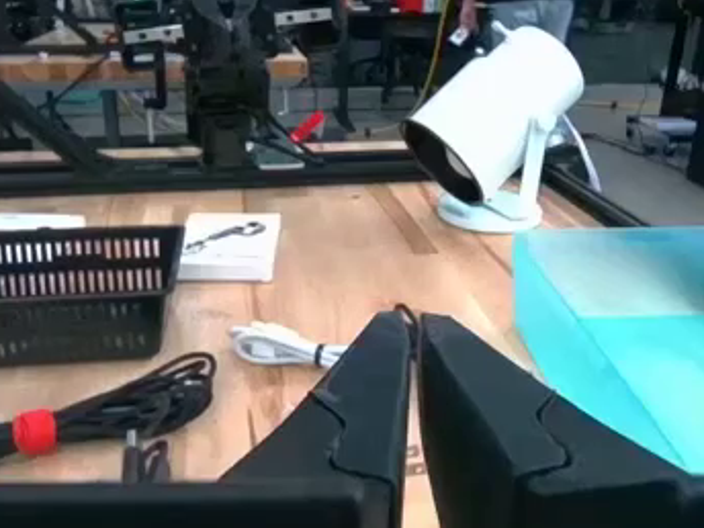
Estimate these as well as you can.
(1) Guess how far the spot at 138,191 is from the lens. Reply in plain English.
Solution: It's roughly 28.5 inches from the lens.
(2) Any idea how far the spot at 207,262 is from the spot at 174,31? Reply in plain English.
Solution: My estimate is 8.0 inches.
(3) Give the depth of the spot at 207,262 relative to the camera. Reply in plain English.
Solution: Maybe 20.9 inches.
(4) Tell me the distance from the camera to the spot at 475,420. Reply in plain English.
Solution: About 2.9 inches from the camera.
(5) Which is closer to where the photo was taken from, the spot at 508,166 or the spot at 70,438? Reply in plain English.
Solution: The closer one is the spot at 70,438.
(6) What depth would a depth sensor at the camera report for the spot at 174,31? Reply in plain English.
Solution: Approximately 22.0 inches.
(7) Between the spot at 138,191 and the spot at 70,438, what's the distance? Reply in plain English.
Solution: roughly 16.4 inches
